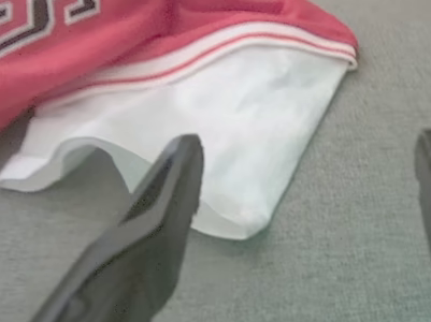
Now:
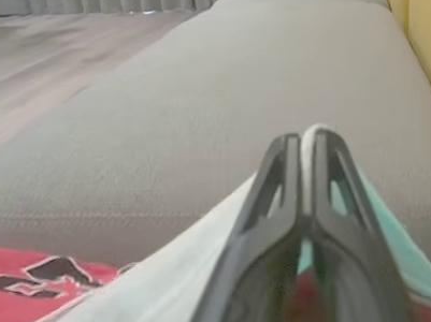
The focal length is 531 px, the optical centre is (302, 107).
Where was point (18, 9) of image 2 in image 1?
out of view
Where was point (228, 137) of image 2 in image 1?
out of view
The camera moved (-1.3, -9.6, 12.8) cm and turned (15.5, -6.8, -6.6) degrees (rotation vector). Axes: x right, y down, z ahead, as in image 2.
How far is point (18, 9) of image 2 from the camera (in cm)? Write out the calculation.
Same point in image 1: out of view, so can't triangulate
Depth ≈ 378.0 cm
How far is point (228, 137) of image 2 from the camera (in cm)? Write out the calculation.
Same point in image 1: out of view, so can't triangulate
Depth ≈ 55.7 cm
